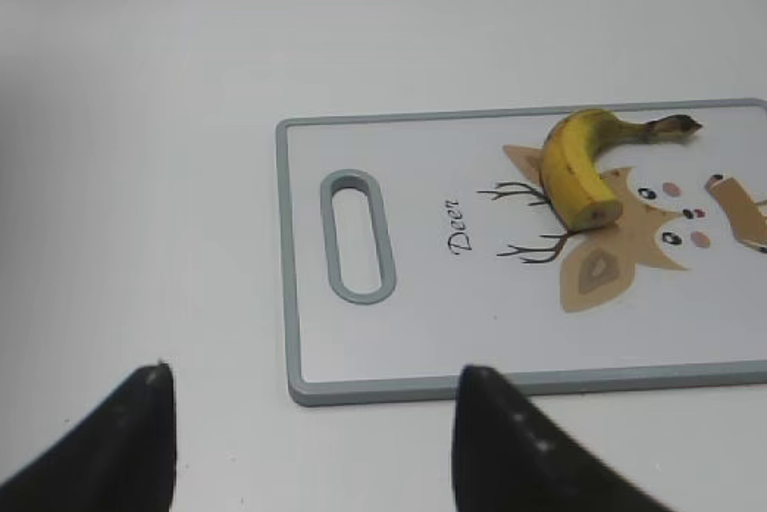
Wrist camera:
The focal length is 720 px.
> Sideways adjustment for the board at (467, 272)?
right 9.8 cm
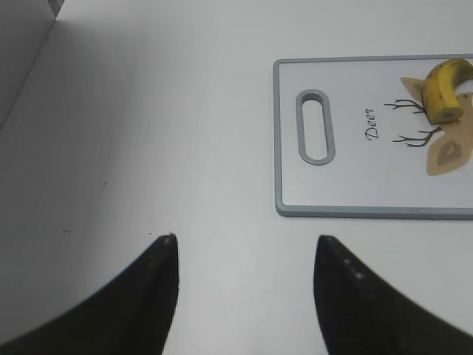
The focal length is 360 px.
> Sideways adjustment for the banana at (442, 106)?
right 21.7 cm
